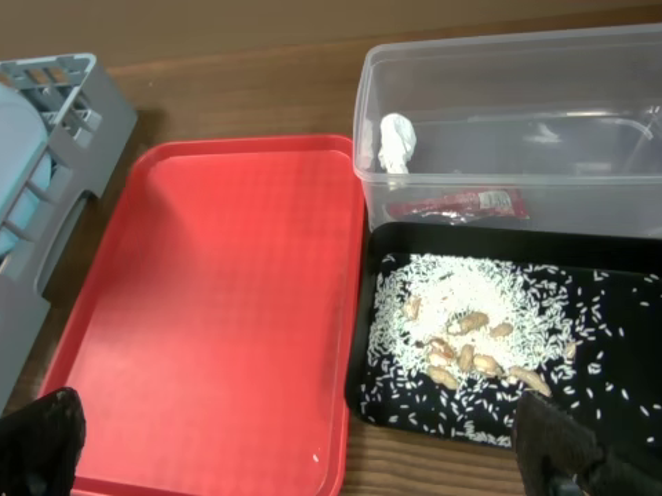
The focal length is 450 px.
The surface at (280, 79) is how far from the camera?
The surface at (280, 79) is at a depth of 0.630 m.

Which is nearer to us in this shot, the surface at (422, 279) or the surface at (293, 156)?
Comparing how far the surface at (422, 279) and the surface at (293, 156) are from the camera, the nearer is the surface at (422, 279).

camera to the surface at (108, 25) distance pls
Seen from the camera, the surface at (108, 25) lies at a depth of 0.657 m.

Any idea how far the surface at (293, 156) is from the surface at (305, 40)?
The Euclidean distance from the surface at (293, 156) to the surface at (305, 40) measures 0.232 m.

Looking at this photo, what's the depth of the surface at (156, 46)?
The surface at (156, 46) sits 0.683 m from the camera.

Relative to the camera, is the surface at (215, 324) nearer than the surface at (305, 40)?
yes

